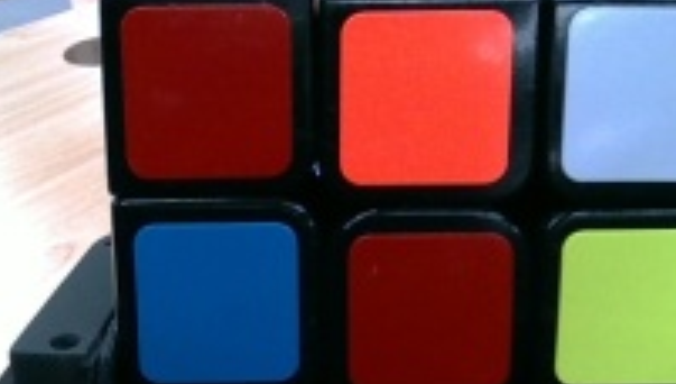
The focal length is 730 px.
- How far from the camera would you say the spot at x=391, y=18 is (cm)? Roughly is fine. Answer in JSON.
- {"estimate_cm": 7}
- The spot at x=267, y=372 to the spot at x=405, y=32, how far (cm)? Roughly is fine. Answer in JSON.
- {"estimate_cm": 3}
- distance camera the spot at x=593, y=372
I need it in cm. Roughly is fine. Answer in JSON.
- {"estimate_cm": 7}
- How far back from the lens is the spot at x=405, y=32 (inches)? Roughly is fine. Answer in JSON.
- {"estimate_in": 3}
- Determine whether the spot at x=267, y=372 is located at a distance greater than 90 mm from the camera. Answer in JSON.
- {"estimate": false}
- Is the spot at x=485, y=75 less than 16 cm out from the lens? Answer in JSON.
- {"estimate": true}
